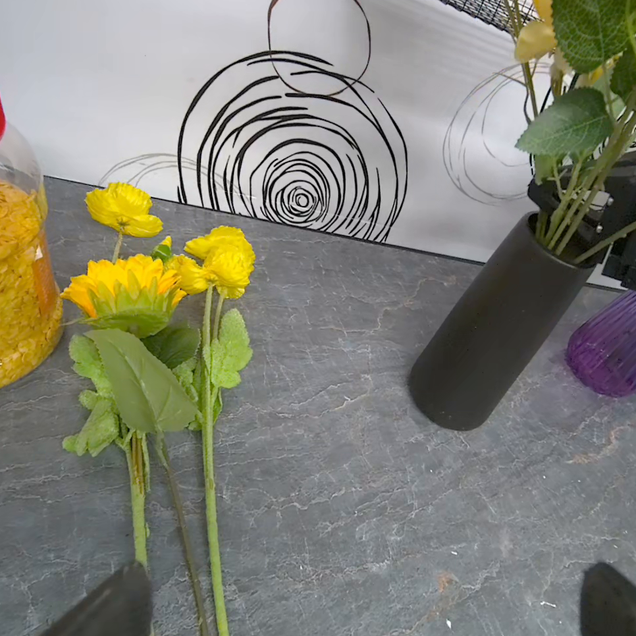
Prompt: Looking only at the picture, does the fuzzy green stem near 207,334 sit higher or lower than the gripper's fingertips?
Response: higher

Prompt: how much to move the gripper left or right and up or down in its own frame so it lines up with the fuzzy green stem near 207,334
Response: 147 millimeters left, 101 millimeters down

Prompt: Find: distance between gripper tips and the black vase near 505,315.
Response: 301 millimeters

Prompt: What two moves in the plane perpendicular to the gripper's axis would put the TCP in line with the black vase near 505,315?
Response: 115 millimeters right, 70 millimeters down

